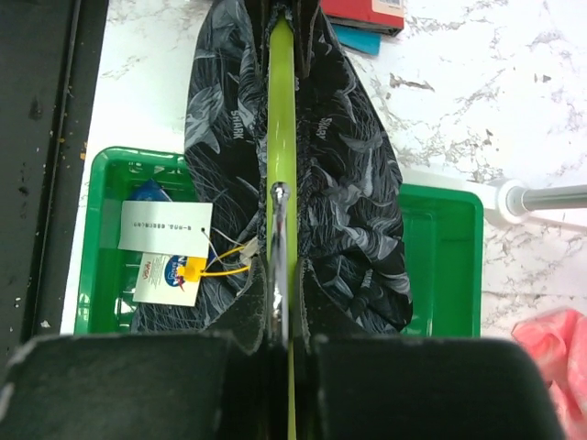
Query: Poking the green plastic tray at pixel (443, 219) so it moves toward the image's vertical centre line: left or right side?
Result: Right.
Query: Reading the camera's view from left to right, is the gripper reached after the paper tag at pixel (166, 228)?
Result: Yes.
